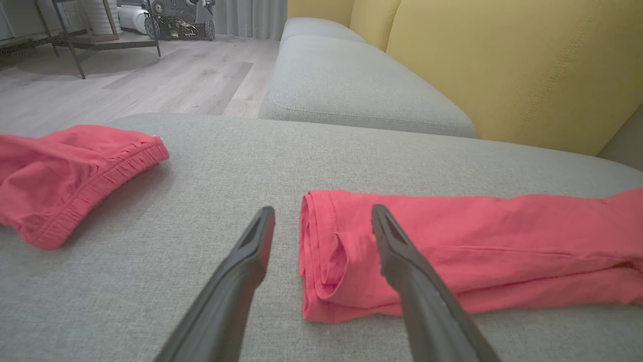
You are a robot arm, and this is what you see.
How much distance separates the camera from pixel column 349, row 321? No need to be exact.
Maybe 16 centimetres.
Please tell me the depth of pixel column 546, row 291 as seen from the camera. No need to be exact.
Looks like 17 centimetres.
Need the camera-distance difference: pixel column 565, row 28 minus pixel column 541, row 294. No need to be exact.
The gap is 30 centimetres.
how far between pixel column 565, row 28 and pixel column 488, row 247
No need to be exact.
About 61 centimetres.
